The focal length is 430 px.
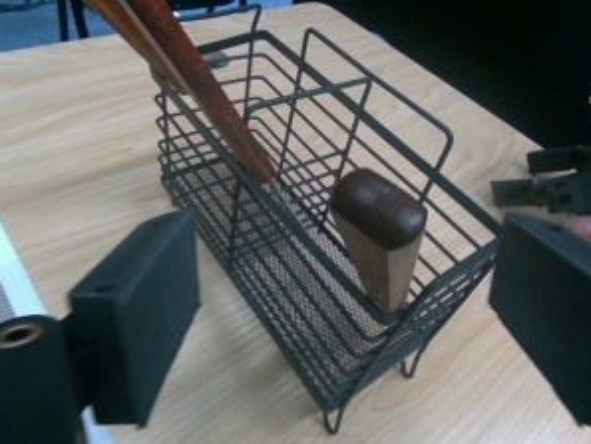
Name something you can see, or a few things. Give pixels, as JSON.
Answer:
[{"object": "basket", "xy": [283, 186]}]

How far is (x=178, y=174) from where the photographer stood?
1.037ft

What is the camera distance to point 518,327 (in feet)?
0.301

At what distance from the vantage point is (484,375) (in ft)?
0.920

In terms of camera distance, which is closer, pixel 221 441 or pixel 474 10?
pixel 221 441

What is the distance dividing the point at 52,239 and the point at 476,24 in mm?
1318

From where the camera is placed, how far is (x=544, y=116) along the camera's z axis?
118.3cm

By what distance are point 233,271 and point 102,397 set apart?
0.210m

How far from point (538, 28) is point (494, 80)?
0.580ft

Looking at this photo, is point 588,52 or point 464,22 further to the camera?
point 464,22

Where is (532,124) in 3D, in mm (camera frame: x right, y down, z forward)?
(680, -279, 1216)

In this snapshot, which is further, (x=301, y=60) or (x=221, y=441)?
(x=301, y=60)

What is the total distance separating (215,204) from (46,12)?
1.761 meters

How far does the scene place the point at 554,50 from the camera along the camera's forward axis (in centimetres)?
110.9

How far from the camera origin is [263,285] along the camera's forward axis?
11.32 inches

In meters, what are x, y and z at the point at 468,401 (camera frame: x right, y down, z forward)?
(0.109, 0.113, 0.266)

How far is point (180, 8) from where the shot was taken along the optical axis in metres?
1.010

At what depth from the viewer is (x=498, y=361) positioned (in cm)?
28.9
